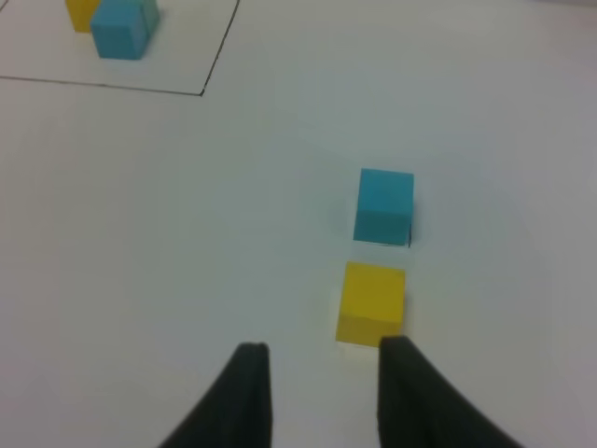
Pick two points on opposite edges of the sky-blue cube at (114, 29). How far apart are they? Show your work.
Real size ≈ 5.5 cm
Edge pixels: (91, 29), (146, 29)
Apparent size = 146 − 91 = 55 px
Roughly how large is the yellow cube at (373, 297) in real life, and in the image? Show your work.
Real size ≈ 5.3 cm
Edge pixels: (366, 344), (378, 266)
Apparent size = √((378 − 366)² + (344 − 266)²) = 79 px
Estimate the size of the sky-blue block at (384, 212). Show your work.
Real size ≈ 5.5 cm
Edge pixels: (381, 243), (389, 172)
Apparent size = √((389 − 381)² + (243 − 172)²) = 71 px
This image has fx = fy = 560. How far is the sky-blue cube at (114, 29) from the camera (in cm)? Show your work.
Depth = focal length × real size / apparent size = 560 × 5.5 / 55 = 56.0 cm
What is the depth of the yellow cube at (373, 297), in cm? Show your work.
Depth = focal length × real size / apparent size = 560 × 5.3 / 79 = 37.6 cm
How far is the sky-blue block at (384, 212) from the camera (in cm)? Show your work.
Depth = focal length × real size / apparent size = 560 × 5.5 / 71 = 43.4 cm
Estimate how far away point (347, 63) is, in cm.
58.7
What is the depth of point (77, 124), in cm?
53.3
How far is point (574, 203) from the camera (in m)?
0.460
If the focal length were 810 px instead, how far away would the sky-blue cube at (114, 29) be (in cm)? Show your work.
Depth = focal length × real size / apparent size = 810 × 5.5 / 55 = 81.0 cm
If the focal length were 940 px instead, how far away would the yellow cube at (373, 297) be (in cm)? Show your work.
Depth = focal length × real size / apparent size = 940 × 5.3 / 79 = 63.1 cm
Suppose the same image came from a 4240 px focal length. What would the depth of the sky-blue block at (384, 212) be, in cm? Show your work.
Depth = focal length × real size / apparent size = 4240 × 5.5 / 71 = 328.5 cm
